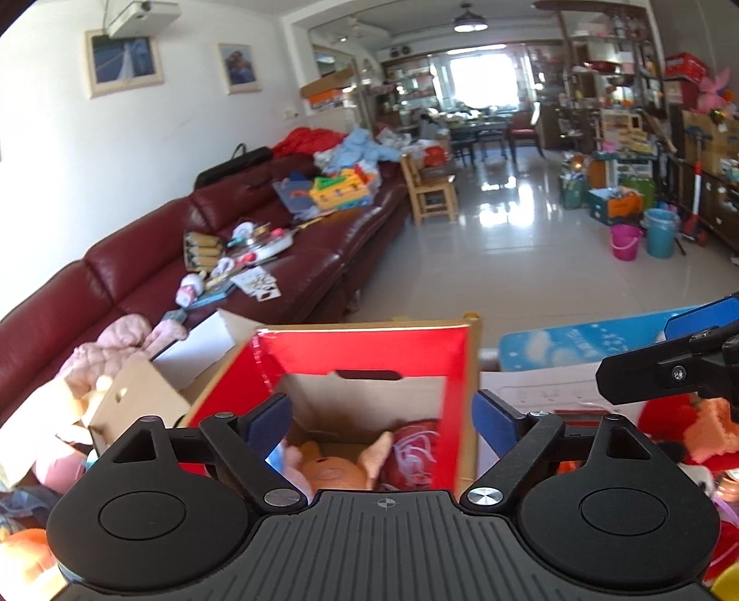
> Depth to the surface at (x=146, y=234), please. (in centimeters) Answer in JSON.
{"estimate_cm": 127.1}
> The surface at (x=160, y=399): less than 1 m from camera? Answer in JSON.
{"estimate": true}
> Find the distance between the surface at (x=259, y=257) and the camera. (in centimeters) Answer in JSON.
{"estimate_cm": 148.3}
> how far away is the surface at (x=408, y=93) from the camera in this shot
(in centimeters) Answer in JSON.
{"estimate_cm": 480.0}
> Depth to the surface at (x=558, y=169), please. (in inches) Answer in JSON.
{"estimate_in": 135.3}
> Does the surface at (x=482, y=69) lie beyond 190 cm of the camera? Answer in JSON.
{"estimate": true}
